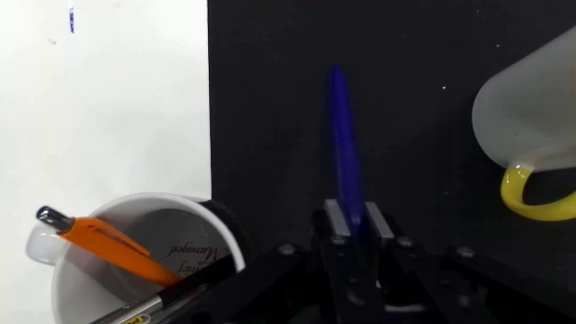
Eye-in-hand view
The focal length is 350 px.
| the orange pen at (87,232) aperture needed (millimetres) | 15 |
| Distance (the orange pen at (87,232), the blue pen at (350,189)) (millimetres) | 119 |
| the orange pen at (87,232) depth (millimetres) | 153 |
